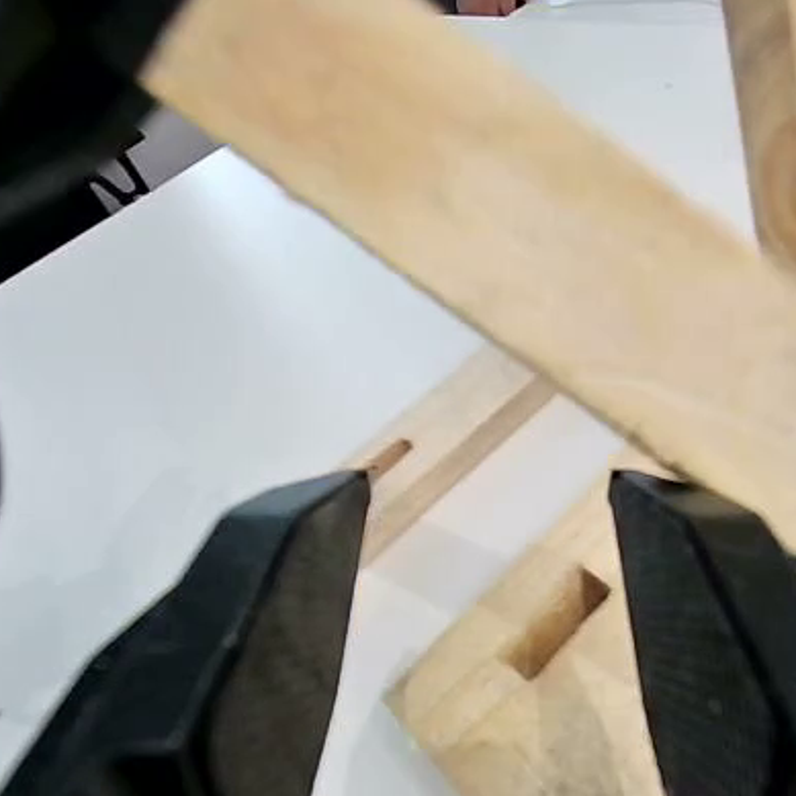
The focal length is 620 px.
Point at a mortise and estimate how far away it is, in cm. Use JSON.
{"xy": [580, 592], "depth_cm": 18.2}
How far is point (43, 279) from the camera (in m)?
0.550
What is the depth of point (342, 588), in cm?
9.4
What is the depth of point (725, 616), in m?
0.064
